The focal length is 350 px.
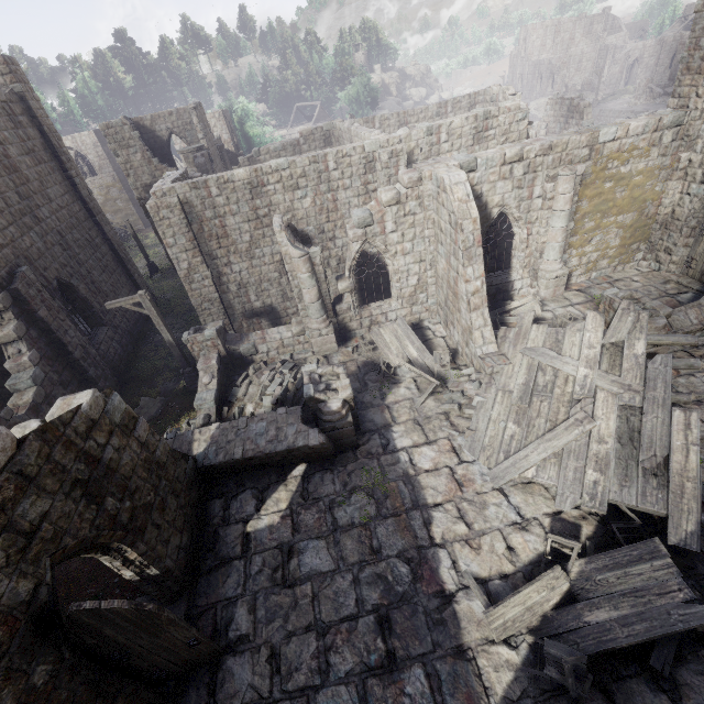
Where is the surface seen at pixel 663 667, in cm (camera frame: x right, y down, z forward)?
(531, 536, 599)

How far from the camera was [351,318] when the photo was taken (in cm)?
1493

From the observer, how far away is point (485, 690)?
6.28 m

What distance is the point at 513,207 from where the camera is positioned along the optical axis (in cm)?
1333

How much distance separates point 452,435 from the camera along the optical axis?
10656mm

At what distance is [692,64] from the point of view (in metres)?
12.1

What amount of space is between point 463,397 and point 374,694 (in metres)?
7.66

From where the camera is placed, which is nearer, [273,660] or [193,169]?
[273,660]

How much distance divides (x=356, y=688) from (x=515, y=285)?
47.9ft

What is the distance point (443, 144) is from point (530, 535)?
15.1 metres

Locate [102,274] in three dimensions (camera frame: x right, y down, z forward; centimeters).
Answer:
(-1339, -417, 1892)

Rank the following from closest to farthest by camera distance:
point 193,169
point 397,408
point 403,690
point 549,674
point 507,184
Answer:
point 549,674 → point 403,690 → point 397,408 → point 507,184 → point 193,169

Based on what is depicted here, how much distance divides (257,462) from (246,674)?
4681mm

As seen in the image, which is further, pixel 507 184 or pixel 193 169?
pixel 193 169

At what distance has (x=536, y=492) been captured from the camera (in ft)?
29.2

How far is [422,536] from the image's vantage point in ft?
27.9

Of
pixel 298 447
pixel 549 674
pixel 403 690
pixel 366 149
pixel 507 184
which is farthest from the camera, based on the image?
pixel 366 149

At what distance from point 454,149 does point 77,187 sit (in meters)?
19.3

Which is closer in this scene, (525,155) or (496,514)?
(496,514)

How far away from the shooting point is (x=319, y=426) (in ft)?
33.4

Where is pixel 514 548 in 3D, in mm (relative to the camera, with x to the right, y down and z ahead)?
(3678, 4452, 7980)

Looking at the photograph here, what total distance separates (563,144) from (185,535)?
1699cm

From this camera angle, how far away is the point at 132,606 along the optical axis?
5371mm
